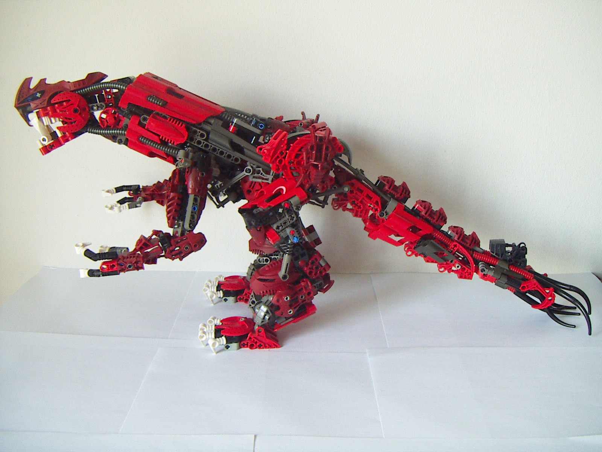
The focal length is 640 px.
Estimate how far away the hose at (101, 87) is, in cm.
65.5
